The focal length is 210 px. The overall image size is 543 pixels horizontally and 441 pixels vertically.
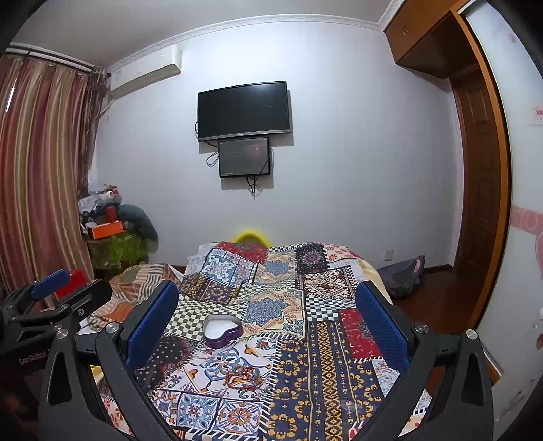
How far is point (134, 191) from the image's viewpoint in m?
1.745

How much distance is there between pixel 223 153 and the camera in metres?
1.532

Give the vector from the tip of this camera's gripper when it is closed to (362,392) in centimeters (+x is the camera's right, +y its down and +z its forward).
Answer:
(15.8, 23.8, 10.2)

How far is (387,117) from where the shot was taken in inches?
54.38

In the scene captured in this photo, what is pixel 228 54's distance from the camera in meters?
1.391

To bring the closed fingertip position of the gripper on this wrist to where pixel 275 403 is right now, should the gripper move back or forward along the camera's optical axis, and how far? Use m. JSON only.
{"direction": "forward", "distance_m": 0.088}

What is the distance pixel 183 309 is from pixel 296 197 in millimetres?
1258

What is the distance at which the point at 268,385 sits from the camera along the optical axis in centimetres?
27.2

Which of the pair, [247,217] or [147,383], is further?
[247,217]

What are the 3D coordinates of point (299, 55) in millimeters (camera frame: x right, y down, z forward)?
(295, -1443, 1341)

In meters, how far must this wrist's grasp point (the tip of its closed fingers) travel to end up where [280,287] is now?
0.588

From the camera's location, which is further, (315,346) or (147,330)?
(315,346)

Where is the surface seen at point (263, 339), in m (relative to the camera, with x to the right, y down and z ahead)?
(-0.003, 0.254, 0.416)

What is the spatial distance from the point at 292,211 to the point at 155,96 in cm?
169.4

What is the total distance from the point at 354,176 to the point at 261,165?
2.421 feet

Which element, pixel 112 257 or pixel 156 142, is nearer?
pixel 112 257

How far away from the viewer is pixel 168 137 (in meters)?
1.612

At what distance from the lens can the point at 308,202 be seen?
162.1 centimetres

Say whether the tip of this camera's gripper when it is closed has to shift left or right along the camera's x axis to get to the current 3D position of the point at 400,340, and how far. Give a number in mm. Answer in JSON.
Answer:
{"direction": "right", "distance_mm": 55}

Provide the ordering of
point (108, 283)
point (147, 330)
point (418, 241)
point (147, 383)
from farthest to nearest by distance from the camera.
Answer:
1. point (418, 241)
2. point (147, 383)
3. point (108, 283)
4. point (147, 330)

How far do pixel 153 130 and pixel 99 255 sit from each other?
4.071 feet

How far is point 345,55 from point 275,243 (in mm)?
1804

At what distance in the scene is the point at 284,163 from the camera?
1571 millimetres

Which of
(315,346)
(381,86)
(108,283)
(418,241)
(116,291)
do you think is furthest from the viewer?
(418,241)

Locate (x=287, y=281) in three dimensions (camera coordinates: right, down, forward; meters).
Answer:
(0.085, 0.212, 0.767)

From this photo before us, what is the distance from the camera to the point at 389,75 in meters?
1.275

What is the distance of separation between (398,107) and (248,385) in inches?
80.99
